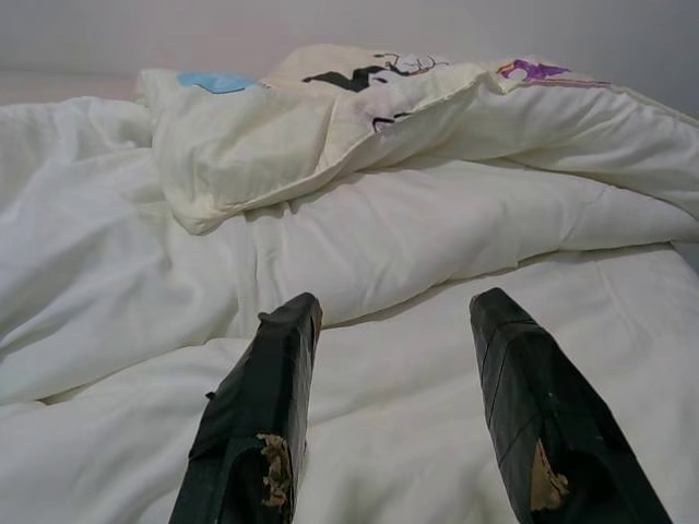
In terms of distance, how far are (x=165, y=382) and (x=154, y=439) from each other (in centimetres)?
2.7

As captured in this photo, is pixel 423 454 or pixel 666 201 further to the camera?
pixel 666 201

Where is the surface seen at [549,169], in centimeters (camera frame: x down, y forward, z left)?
(-7.7, 39.6, -17.8)

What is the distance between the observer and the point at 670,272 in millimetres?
361

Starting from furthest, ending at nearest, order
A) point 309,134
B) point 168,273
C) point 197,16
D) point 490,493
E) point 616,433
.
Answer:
point 197,16 > point 309,134 > point 168,273 > point 490,493 > point 616,433

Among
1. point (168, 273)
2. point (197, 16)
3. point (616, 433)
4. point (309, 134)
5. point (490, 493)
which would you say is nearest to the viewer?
point (616, 433)

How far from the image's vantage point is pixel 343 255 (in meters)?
0.290

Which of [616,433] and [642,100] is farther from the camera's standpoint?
[642,100]

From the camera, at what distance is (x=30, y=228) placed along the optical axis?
26.5cm

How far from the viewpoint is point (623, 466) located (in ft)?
0.198

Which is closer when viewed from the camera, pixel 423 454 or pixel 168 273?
pixel 423 454

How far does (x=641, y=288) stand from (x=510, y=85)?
0.190 m

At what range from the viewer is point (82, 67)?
96.9 cm

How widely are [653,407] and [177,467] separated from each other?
24.7cm

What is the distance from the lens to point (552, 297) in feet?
1.029

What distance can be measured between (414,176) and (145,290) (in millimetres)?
220

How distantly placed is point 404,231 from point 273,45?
2.417 feet

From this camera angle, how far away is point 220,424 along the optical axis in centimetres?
6.6

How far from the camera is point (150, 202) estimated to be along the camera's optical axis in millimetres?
304

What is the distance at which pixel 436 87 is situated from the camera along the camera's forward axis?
354mm

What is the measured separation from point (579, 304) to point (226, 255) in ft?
0.802

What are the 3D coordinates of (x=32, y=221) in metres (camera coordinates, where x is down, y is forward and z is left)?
(-0.022, 0.272, 0.198)

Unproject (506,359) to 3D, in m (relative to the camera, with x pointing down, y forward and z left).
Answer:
(0.019, 0.082, -0.029)
